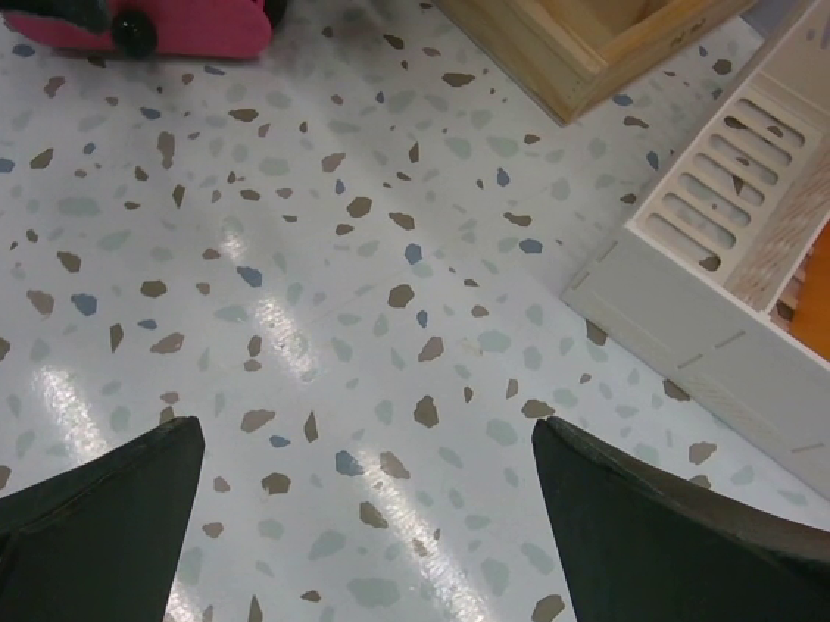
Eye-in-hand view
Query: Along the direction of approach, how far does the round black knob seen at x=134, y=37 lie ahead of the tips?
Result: 12.9 in
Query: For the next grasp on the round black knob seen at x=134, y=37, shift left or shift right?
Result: left
